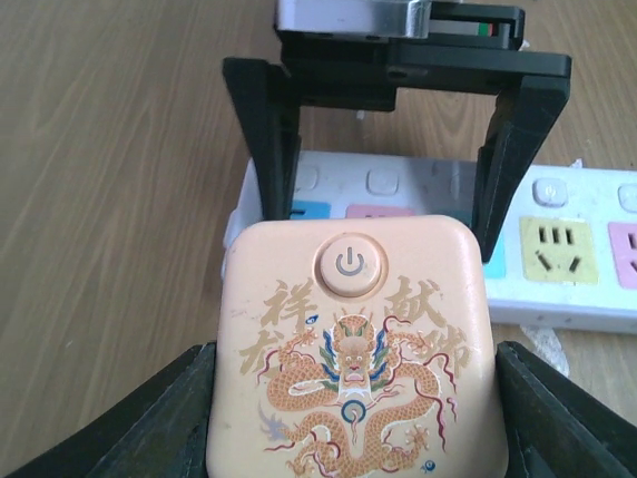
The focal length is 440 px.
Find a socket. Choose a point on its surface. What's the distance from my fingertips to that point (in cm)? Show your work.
Where the fingertips would meet: at (358, 372), depth ≈ 9.5 cm
Socket: at (558, 246), depth ≈ 20.3 cm
Forward = object depth − fingertip depth = 20.3 − 9.5 = 10.8 cm
Right of the fingertips ≈ 9.4 cm
Down from the fingertips ≈ -1.9 cm
Straight-line distance = √(forward² + right² + down²) = √(10.8² + 9.4² + (-1.9)²) = 14.4 cm
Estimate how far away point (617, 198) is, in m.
0.215
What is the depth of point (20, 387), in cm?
20.9
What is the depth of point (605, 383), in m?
0.202
